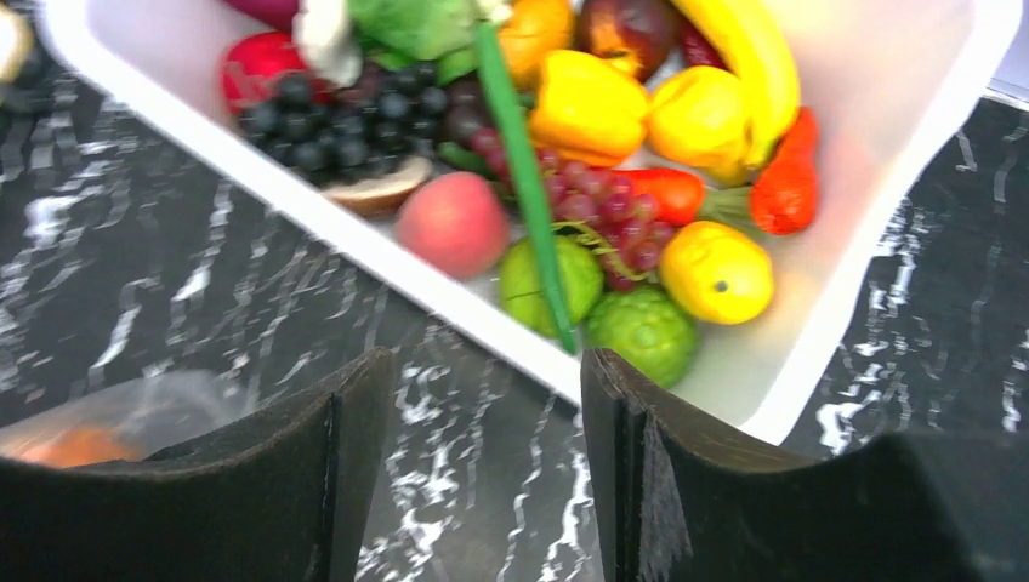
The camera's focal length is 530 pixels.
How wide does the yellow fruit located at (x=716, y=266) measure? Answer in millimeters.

66

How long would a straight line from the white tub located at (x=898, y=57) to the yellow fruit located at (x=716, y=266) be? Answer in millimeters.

172

